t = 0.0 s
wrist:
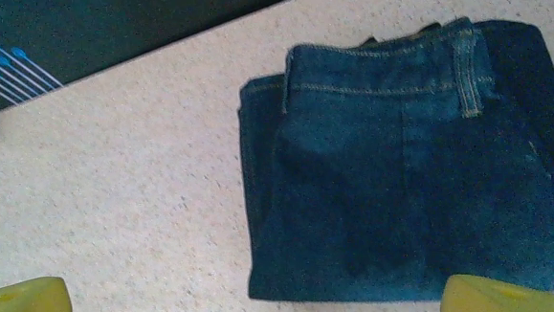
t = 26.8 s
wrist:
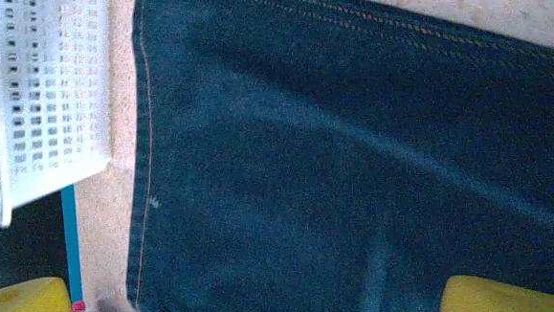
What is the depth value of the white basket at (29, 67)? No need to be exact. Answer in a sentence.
The white basket at (29, 67) sits 29 cm from the camera.
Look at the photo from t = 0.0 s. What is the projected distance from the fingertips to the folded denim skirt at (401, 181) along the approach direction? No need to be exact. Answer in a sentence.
The folded denim skirt at (401, 181) lies ahead of the gripper tips, along the gripper axis, by 18 cm.
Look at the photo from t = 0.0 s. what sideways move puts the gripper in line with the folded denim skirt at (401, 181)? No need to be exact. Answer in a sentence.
To be in line with the folded denim skirt at (401, 181), the fingertips should slide 11 cm to the right.
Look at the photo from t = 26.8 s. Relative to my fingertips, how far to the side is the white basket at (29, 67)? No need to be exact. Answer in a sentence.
Compared with the fingertips, the white basket at (29, 67) sits off to the side by 17 cm to the left.
